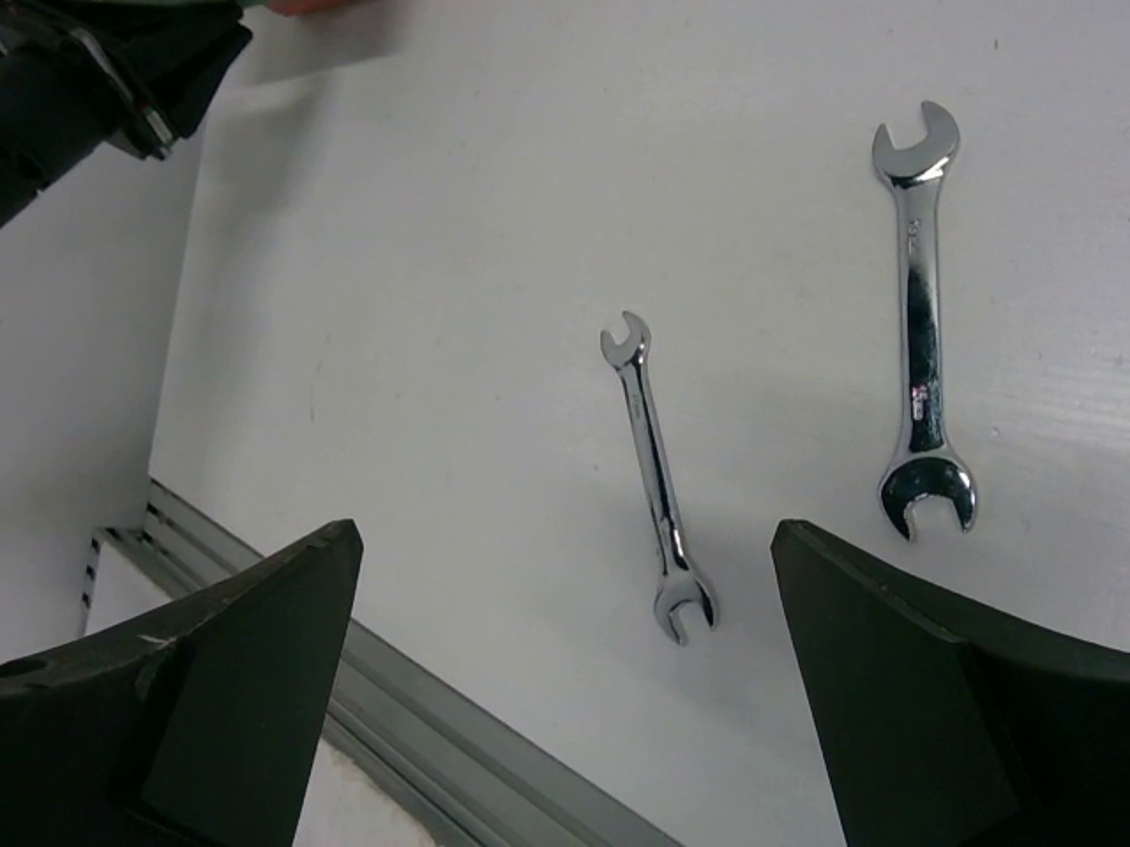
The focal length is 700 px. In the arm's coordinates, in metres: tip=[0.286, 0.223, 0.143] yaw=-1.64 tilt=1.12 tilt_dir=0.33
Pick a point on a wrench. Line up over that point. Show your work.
Wrench: at (684, 586)
Spot straight below the gripper: (821, 528)
Gap right in the image ≈ -0.060 m
Gap up in the image ≈ -0.024 m
Image right, in the arm's axes = (cos(yaw), sin(yaw)) = (cos(-1.64), sin(-1.64)) = (-0.069, -0.998)
Image up, in the arm's axes = (-sin(yaw), cos(yaw)) = (0.998, -0.069)
Move = gap right × image right + gap up × image up = -0.060 × (-0.069, -0.998) + (-0.024) × (0.998, -0.069) = (-0.020, 0.062) m
New position = tip + move = (0.286, 0.223) + (-0.020, 0.062) = (0.266, 0.285) m
Length of the move = √((-0.020)² + 0.062²) = 0.065 m
Lined up before the move (within 0.02 m)? 0.065 ≥ 0.02, so no
